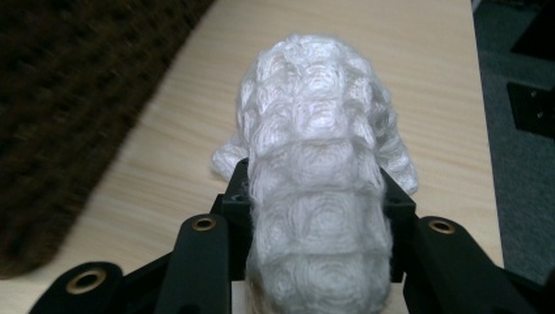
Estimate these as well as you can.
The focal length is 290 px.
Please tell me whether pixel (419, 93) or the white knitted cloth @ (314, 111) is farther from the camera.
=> Pixel (419, 93) is farther.
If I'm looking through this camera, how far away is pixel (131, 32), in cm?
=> Estimated at 14.8 cm.
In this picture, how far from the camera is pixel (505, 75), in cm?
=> Roughly 132.4 cm.
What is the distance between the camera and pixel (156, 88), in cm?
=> It's 18.3 cm away.
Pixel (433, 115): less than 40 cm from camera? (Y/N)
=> Y
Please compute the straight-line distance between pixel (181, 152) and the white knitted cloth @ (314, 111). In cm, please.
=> Estimated: 10.5 cm.
